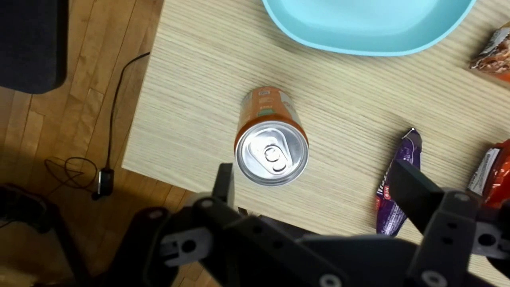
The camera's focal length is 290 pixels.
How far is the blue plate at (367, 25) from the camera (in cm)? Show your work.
Actual size ≈ 15.6 cm
Edges: (278, 28), (456, 28)
Apparent size = 456 - 278 = 178 px
Depth = focal length · actual size / apparent size = 290 · 15.6 / 178 = 25.4 cm
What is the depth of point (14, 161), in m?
1.17
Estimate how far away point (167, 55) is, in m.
0.29
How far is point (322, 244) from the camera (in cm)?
9.5
